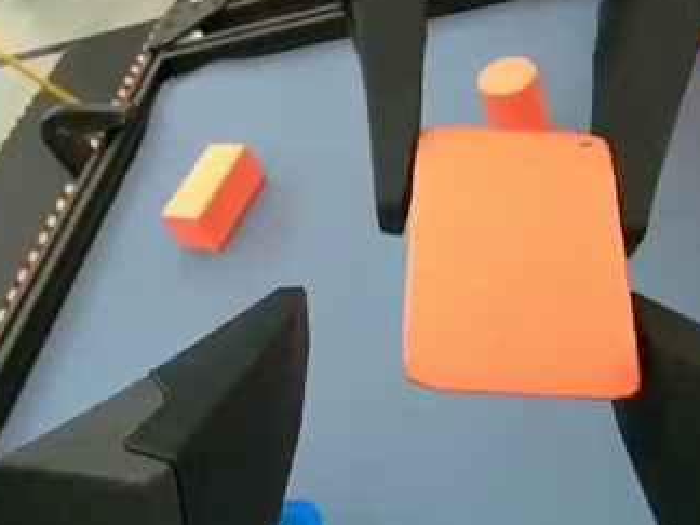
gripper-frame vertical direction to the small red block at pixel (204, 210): down
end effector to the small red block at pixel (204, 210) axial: 27.9 cm
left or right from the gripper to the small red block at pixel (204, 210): left
